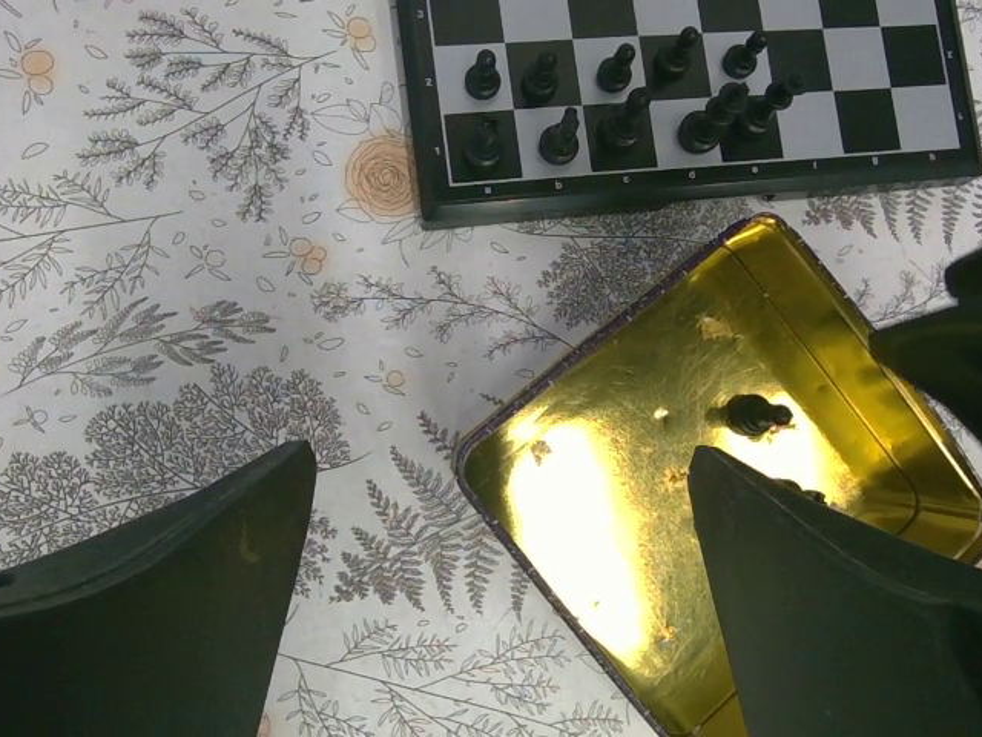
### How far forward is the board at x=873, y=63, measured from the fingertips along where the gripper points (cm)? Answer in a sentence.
Along where the gripper points, the separation between its tips and the board at x=873, y=63 is 24.4 cm.

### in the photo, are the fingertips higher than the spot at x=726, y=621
Yes.

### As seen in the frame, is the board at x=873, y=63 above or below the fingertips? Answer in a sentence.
The board at x=873, y=63 appears above the fingertips in the frame.

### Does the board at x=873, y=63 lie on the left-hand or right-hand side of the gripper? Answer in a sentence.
From the hand's current position, the board at x=873, y=63 is to the right.

